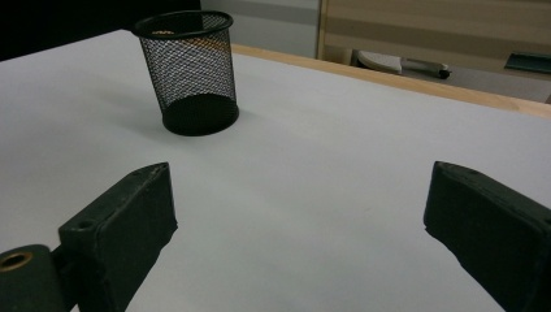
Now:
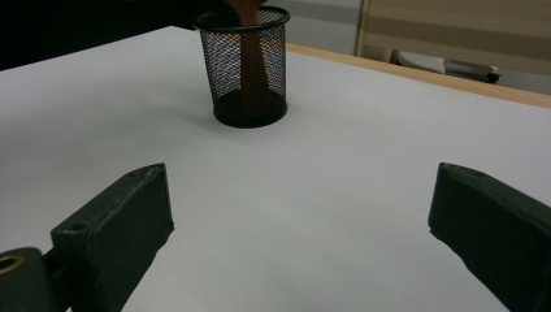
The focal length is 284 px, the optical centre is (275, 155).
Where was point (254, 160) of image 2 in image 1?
[203, 169]
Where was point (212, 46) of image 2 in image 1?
[154, 51]
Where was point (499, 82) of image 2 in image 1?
[449, 78]
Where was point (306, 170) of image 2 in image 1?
[256, 177]
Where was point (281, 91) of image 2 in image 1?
[231, 97]
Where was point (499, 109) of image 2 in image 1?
[441, 107]
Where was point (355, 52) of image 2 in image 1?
[316, 53]
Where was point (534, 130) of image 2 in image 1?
[470, 126]
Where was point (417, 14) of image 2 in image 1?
[373, 16]
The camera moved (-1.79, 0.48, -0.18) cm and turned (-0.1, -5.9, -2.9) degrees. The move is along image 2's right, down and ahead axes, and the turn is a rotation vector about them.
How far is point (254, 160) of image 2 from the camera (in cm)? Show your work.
Match in image 1: (203, 169)
Lens distortion: small
Without the rotation = (203, 169) rotated by (0.1, 5.9, 2.9) degrees = (233, 165)
Shift in x = 233 - 254 = -21 px
Pixels from centre = 233 - 275 = -42 px
Depth = (focal length * move right - pixels from centre * move ahead) / shift = (284 * (-1.79) - (-42) * (-0.18)) / (-21) = (-508.36 - 7.56) / (-21) = -515.92 / (-21) = 24.6 cm
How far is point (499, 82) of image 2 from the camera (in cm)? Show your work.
Match in image 1: (449, 78)
Lens distortion: small
Without the rotation = (449, 78) rotated by (0.1, 5.9, 2.9) degrees = (496, 82)
Shift in x = 496 - 499 = -3 px, too small to triangulate
Depth by eye ~ 168.4 cm
